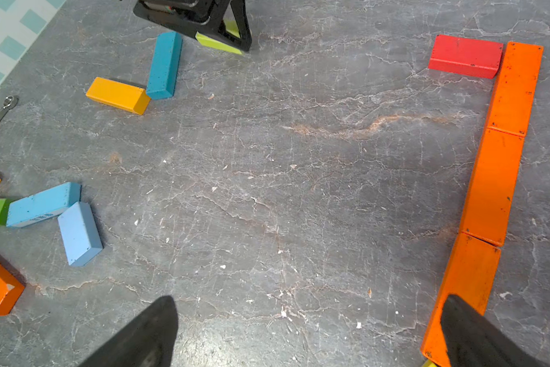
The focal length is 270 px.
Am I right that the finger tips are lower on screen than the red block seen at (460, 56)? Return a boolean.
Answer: True.
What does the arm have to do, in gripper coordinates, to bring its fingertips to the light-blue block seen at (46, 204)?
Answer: In the gripper frame, the offset from the fingertips to the light-blue block seen at (46, 204) is 0.311m left, 0.093m down and 0.199m forward.
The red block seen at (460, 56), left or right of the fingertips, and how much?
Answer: Roughly 0.143m right for the red block seen at (460, 56).
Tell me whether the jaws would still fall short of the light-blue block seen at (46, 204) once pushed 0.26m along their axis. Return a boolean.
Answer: False
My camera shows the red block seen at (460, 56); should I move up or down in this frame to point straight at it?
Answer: The answer is up.
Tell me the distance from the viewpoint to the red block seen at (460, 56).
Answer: Estimated at 0.262m.
